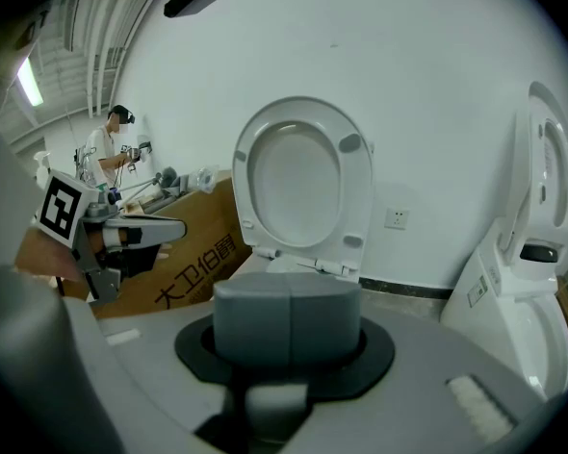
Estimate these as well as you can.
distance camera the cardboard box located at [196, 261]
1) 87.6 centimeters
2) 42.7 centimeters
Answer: 2
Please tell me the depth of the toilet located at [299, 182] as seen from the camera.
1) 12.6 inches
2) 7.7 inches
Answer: 1
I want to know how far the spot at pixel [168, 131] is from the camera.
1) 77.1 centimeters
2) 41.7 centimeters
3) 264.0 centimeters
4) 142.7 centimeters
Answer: 1
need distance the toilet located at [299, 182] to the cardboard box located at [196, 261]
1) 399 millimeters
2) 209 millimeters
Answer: 1
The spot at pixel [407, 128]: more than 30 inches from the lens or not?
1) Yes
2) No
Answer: 2
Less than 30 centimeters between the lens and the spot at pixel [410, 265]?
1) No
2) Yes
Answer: 1
